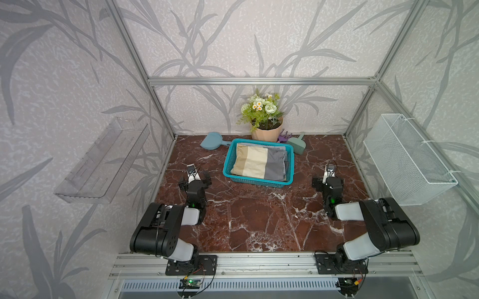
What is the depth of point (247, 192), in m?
0.966
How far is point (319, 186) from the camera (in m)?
0.872
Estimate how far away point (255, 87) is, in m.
1.020
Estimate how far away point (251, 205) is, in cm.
92.5
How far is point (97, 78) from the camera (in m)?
0.679
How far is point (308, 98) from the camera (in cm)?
107.6
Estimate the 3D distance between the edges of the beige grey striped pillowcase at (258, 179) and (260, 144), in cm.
20.7
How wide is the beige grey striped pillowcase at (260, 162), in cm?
27.8
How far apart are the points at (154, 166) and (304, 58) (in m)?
1.002
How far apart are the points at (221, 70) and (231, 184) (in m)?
0.598
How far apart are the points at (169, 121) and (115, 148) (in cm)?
44.8
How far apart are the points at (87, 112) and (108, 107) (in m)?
0.099
